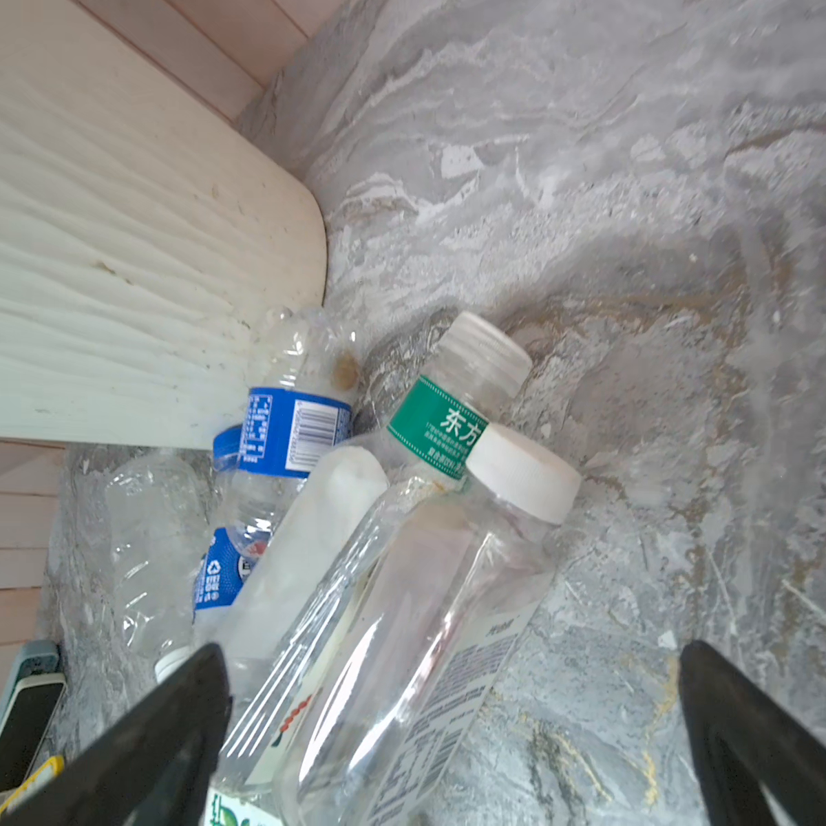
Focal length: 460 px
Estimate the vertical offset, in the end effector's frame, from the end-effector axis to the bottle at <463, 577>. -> down by 2.7 centimetres
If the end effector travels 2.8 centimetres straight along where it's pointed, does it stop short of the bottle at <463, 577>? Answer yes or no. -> yes
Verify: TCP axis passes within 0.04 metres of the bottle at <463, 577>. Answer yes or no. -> yes
